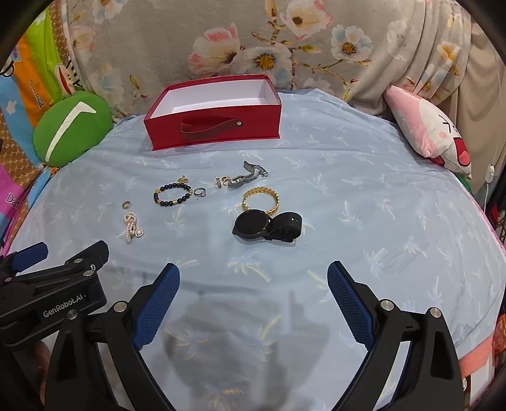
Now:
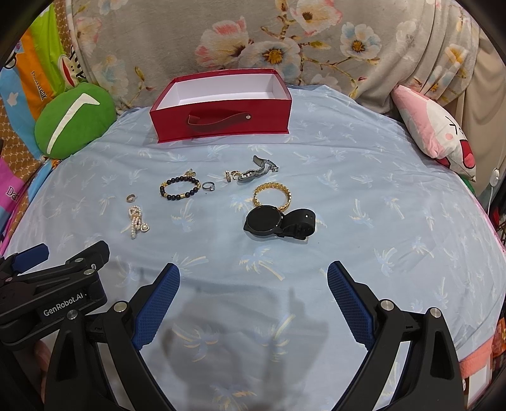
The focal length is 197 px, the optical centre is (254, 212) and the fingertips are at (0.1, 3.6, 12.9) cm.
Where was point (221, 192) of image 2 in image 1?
[212, 197]
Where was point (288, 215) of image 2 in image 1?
[275, 219]
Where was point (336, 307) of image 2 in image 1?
[334, 307]
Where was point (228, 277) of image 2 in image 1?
[218, 279]
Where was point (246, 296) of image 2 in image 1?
[235, 297]
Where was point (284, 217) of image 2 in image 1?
[271, 221]
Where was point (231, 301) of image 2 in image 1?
[221, 302]
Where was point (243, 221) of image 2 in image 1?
[233, 225]
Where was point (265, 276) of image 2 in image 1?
[253, 277]
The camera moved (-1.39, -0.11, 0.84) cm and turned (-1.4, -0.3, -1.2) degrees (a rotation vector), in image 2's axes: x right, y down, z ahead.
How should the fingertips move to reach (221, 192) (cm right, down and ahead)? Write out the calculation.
Match in image 1: (212, 197)
Lens distortion: small
Without the rotation = (212, 197) rotated by (1.4, 0.3, 1.2) degrees = (213, 191)
Disparity in x = 213 - 221 = -8 px, too small to triangulate
Depth ≈ 30.5 cm
Right of the camera = (x - centre x) × depth / focal length = (221 - 254) × 30.5 / 197 = -5.1 cm
Down from the camera = (y - centre y) × depth / focal length = (192 - 212) × 30.5 / 197 = -3.1 cm
From the fingertips = (right, down, depth) - fingertips = (-5.1, -3.1, 30.5) - (0.1, 3.6, 12.9) = (-5.2, -6.7, 17.6) cm
Between the fingers? no
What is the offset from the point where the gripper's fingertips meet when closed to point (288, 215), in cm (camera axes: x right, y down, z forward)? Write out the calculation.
Match in image 1: (275, 219)
Lens distortion: small
Without the rotation = (275, 219) rotated by (1.4, 0.3, 1.2) degrees = (276, 215)
Disparity in x = 276 - 288 = -12 px
Pixels from centre = 276 - 254 = 22 px
Depth = (focal length × move right - pixels from centre × move ahead) / disparity = (197 × (-1.39) - 22 × 0.84) / (-12) = (-273.83 - 18.48) / (-12) = -292.31 / (-12) = 24.4 cm
Right of the camera = (x - centre x) × depth / focal length = (288 - 254) × 24.4 / 197 = 4.2 cm
Down from the camera = (y - centre y) × depth / focal length = (215 - 212) × 24.4 / 197 = 0.4 cm
From the fingertips = (right, down, depth) - fingertips = (4.2, 0.4, 24.4) - (0.1, 3.6, 12.9) = (4.1, -3.2, 11.5) cm
Between the fingers? no
